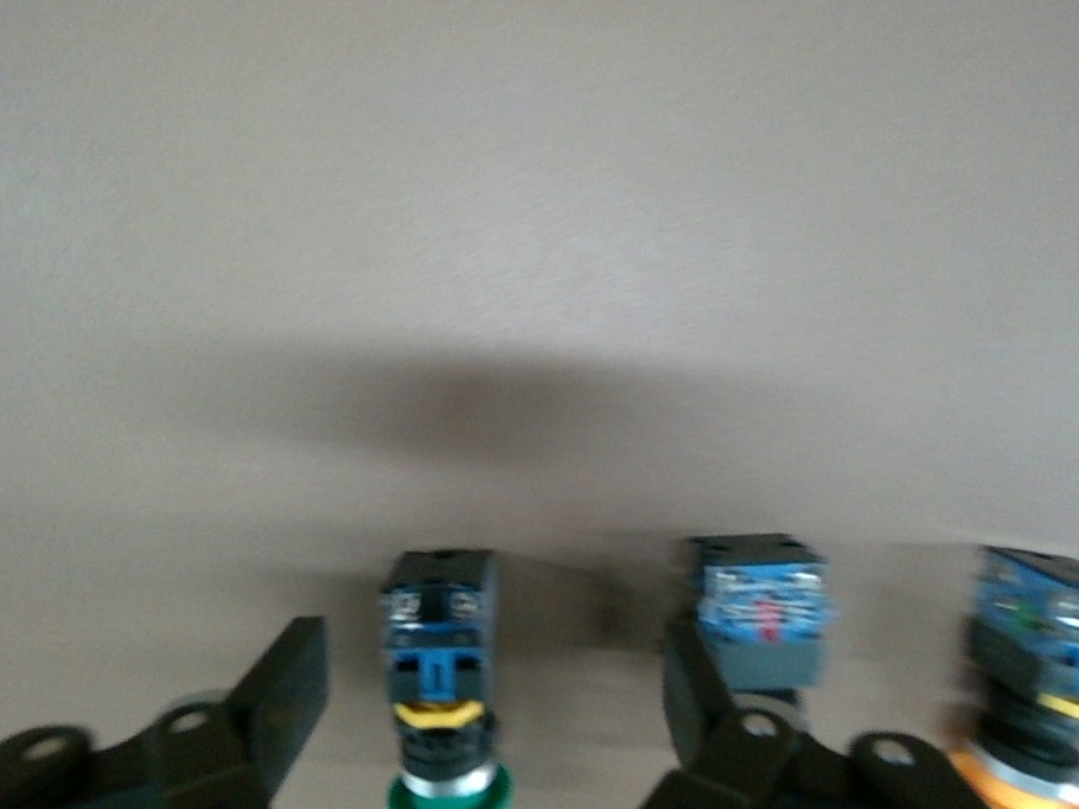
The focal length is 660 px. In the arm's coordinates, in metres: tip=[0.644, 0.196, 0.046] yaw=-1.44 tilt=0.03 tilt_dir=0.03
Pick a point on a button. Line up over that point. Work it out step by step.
Button: pixel (439, 675)
Going straight down, the gripper lands at: (509, 574)
Gap right in the image ≈ -0.018 m
Gap up in the image ≈ -0.018 m
Image right, in the arm's axes = (cos(yaw), sin(yaw)) = (cos(-1.44), sin(-1.44)) = (0.130, -0.991)
Image up, in the arm's axes = (-sin(yaw), cos(yaw)) = (0.991, 0.130)
Move = gap right × image right + gap up × image up = -0.018 × (0.130, -0.991) + (-0.018) × (0.991, 0.130) = (-0.020, 0.015) m
New position = tip + move = (0.644, 0.196) + (-0.020, 0.015) = (0.624, 0.211) m
Distance to move = √((-0.020)² + 0.015²) = 0.025 m
Lined up to begin with (within 0.02 m)? 0.025 ≥ 0.02, so no
